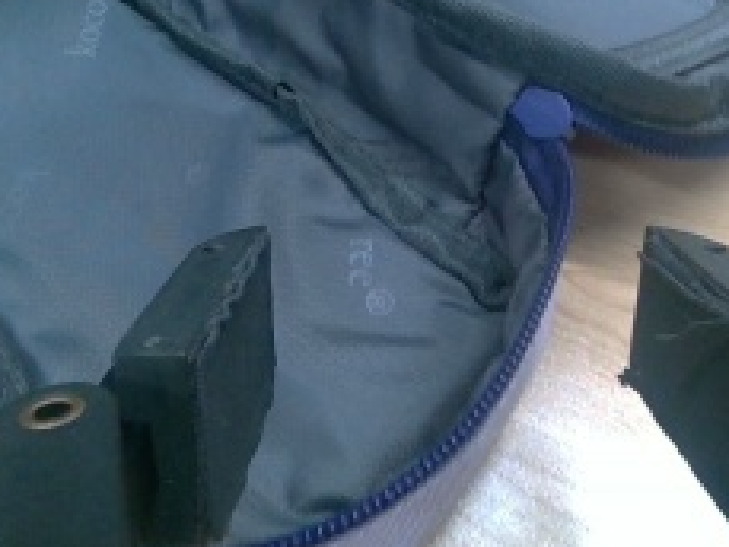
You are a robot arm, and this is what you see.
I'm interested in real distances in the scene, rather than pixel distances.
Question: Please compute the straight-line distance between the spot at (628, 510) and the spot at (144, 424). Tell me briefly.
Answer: Just about 0.106m.

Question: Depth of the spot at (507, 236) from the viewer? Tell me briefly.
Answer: It's 0.153m away.

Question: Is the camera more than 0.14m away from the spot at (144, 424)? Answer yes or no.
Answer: No.

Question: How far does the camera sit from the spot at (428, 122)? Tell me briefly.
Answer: 0.163m or so.

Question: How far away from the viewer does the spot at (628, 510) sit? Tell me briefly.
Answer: Close to 0.138m.

